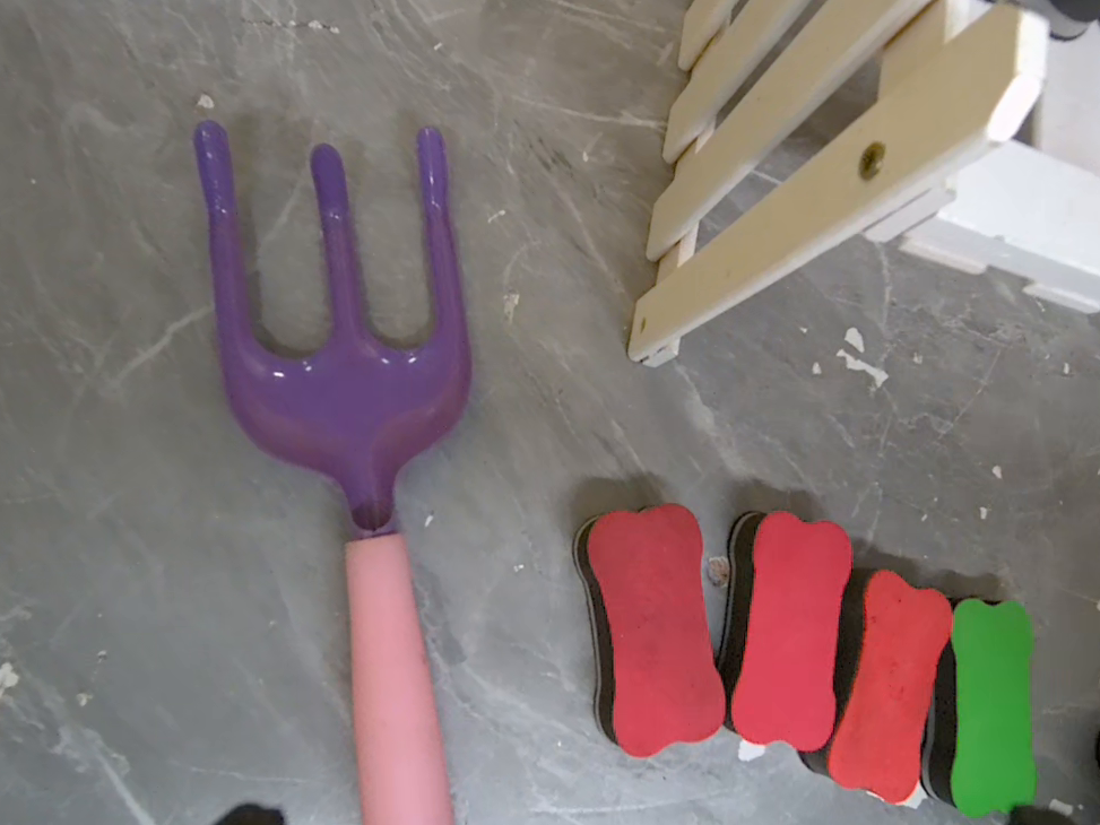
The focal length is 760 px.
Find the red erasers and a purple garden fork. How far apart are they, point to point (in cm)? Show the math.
Red erasers: pixel (652, 647), depth ~ 23.8 cm
Purple garden fork: pixel (354, 424), depth ~ 22.7 cm
Gap in the image plane ~ 11.1 cm
Depth gap = 23.8 - 22.7 = 1.1 cm
Total distance = sqrt(gap in the image plane**2 + depth gap**2) = sqrt(11.1**2 + 1.1**2) = 11.2 cm
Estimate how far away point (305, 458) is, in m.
0.220
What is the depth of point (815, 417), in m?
0.290
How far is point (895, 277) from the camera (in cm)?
31.0
